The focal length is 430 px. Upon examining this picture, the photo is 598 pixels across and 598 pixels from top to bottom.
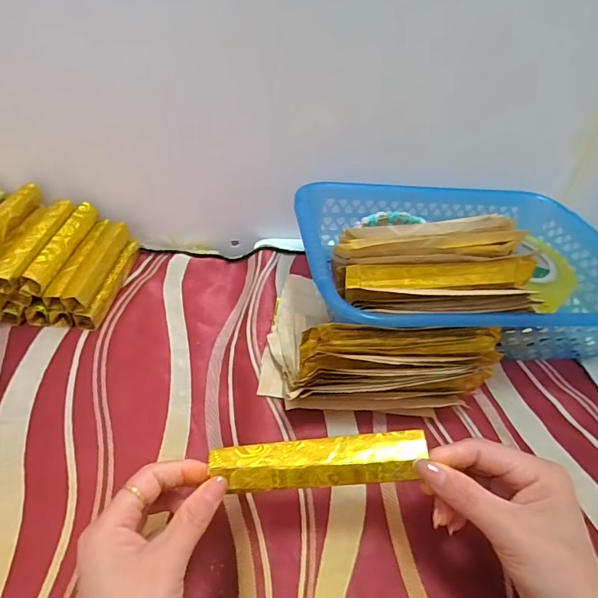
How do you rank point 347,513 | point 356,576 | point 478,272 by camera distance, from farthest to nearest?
point 478,272
point 347,513
point 356,576

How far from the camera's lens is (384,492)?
1.037 ft

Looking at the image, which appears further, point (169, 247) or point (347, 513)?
point (169, 247)

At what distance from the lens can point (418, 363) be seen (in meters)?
0.336

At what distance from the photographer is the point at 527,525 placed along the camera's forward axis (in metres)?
0.225

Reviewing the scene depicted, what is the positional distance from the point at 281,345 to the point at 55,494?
0.205 m

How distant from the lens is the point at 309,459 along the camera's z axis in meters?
0.257

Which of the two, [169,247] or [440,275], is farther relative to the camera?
[169,247]

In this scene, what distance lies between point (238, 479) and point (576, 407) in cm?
31.2

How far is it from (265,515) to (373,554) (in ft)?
0.246

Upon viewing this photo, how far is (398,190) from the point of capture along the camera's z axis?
51.1 centimetres

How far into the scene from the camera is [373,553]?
28.3 cm

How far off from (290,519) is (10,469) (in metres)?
0.208

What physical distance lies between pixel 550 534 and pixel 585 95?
51.7cm

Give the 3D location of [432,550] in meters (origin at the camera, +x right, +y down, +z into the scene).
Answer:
(0.088, 0.167, 0.287)

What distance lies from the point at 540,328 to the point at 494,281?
6.3 centimetres

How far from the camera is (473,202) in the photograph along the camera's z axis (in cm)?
52.9

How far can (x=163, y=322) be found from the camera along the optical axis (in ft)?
1.456

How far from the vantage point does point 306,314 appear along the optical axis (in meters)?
0.430

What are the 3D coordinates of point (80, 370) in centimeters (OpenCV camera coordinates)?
(-19.7, 6.4, 39.1)

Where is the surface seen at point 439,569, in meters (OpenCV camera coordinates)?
(0.090, 0.174, 0.280)

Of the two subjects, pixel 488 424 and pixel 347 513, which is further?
pixel 488 424

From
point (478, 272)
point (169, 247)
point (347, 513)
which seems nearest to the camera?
point (347, 513)
